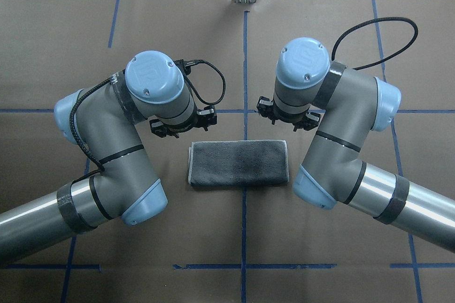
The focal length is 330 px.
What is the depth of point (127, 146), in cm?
49.3
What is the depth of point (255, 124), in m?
0.885
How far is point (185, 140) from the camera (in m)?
0.864
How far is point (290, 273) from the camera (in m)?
0.753
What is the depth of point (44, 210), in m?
0.471
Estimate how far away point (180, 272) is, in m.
0.752
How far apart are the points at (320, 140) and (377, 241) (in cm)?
40.6
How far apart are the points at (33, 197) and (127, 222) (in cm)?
46.4
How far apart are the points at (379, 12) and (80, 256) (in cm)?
107.5
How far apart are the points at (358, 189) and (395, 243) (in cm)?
37.4
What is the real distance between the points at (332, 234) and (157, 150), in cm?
48.9
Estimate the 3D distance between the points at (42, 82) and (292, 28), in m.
0.742
